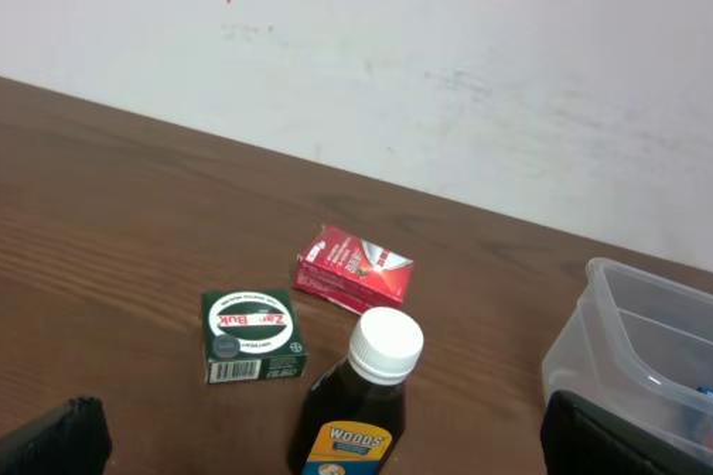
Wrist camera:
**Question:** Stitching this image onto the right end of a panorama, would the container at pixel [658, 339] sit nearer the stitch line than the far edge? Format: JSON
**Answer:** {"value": "no"}

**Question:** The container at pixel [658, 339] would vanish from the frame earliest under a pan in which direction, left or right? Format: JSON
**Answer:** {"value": "left"}

